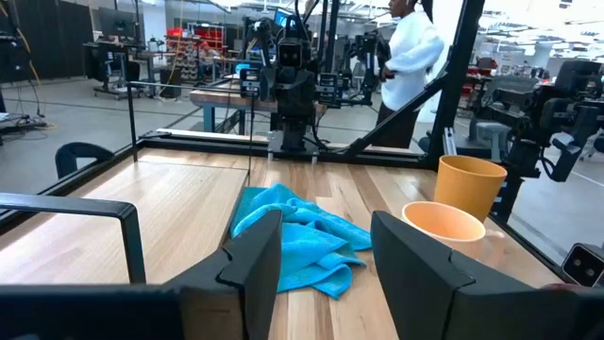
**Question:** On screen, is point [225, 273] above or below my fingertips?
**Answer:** below

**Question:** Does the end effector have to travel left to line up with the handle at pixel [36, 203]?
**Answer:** yep

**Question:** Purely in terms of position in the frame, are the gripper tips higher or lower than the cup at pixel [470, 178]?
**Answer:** lower

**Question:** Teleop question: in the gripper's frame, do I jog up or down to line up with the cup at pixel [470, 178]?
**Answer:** down

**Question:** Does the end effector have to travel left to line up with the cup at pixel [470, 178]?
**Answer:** nope

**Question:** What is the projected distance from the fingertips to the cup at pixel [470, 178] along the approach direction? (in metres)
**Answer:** 0.274

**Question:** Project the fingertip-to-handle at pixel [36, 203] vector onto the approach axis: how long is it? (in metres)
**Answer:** 0.015

